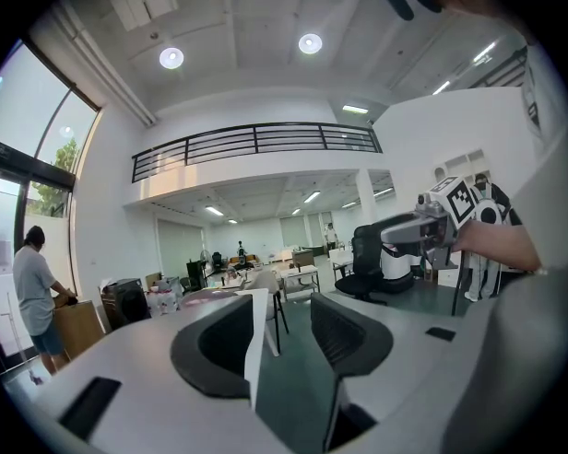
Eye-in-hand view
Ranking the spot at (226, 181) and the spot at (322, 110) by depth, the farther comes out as the spot at (322, 110).
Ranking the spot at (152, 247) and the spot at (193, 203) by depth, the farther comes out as the spot at (193, 203).
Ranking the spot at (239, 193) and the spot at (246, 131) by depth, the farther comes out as the spot at (239, 193).
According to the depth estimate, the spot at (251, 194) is 3.99 meters from the camera.
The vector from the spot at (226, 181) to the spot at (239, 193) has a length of 1.34 meters.
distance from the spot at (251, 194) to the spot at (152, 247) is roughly 3.15 meters
